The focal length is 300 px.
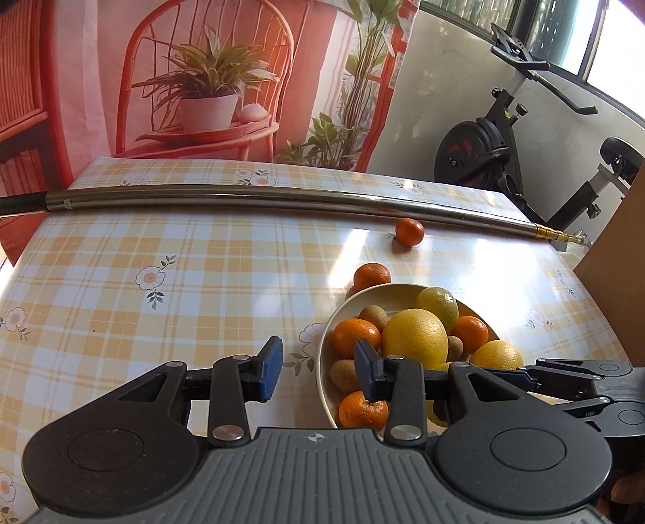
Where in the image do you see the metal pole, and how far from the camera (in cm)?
[258,198], 36.0 cm

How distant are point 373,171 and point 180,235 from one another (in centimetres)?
139.7

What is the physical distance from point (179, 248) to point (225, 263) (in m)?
0.056

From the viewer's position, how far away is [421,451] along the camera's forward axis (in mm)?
54

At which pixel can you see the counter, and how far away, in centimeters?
(161, 258), 28.5 centimeters

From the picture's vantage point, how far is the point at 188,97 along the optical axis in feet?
1.631

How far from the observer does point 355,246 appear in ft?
1.183

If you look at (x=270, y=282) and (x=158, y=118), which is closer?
(x=270, y=282)

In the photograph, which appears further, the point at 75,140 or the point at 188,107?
the point at 188,107

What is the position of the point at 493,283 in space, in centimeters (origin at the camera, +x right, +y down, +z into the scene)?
(24.5, 1.3, 36.7)

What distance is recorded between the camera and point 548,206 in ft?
3.429

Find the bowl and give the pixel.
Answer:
(325,363)

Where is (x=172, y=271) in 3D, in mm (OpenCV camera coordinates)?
(-143, -2, 277)

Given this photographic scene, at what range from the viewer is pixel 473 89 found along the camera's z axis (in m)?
1.220

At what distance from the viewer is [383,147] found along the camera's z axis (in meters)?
1.445

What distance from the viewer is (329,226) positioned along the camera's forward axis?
37.9cm

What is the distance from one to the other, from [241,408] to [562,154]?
1.538 meters

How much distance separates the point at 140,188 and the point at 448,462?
399 millimetres

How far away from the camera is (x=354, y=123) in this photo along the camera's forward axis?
2.992ft
